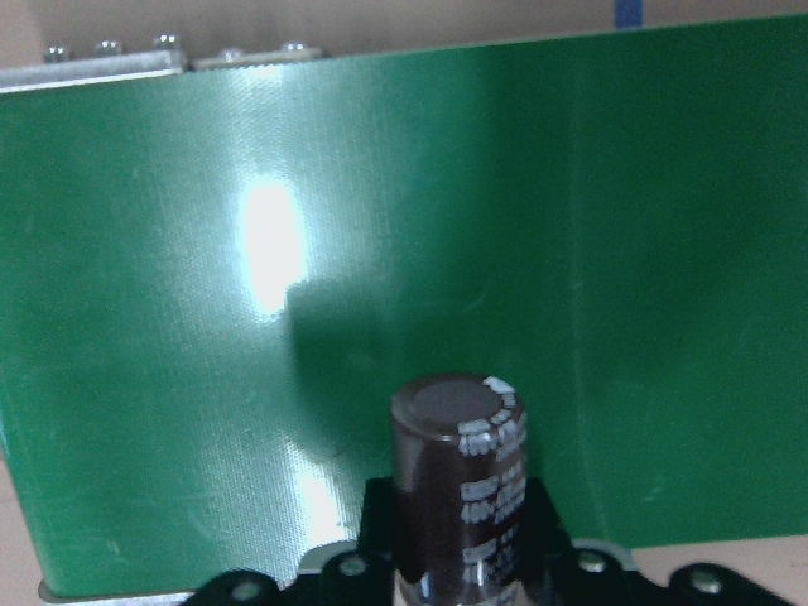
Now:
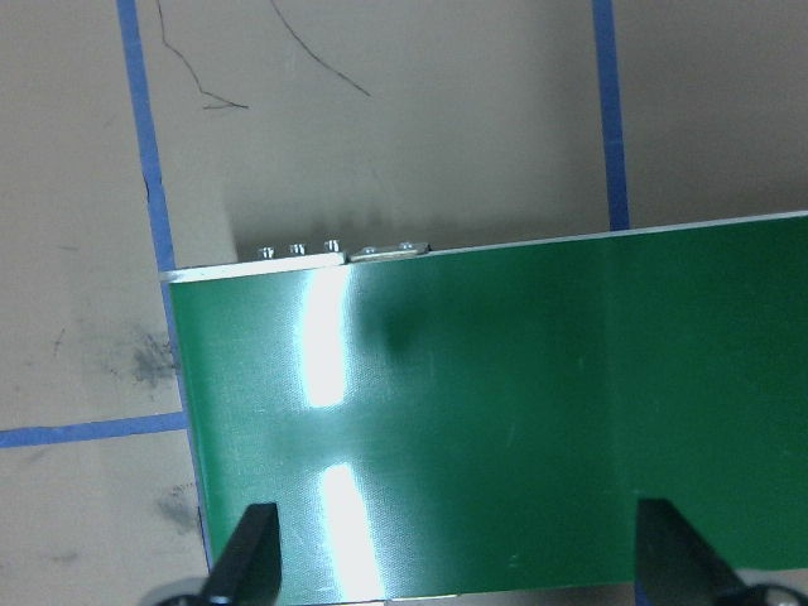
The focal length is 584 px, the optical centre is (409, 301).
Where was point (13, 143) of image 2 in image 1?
out of view
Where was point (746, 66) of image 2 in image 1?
out of view
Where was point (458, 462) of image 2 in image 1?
[382, 393]
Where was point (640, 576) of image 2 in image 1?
on the gripper
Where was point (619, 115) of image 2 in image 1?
out of view
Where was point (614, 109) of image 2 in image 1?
out of view
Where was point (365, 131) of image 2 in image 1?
out of view
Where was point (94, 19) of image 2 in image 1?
out of view
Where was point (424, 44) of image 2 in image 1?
out of view
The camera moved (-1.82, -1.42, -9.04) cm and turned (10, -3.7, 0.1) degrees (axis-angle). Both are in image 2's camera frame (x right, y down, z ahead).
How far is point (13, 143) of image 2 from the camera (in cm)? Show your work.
In image 1: out of view, so can't triangulate
Estimated depth: about 31.2 cm
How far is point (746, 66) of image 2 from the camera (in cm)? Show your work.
In image 1: out of view, so can't triangulate
Estimated depth: about 28.9 cm
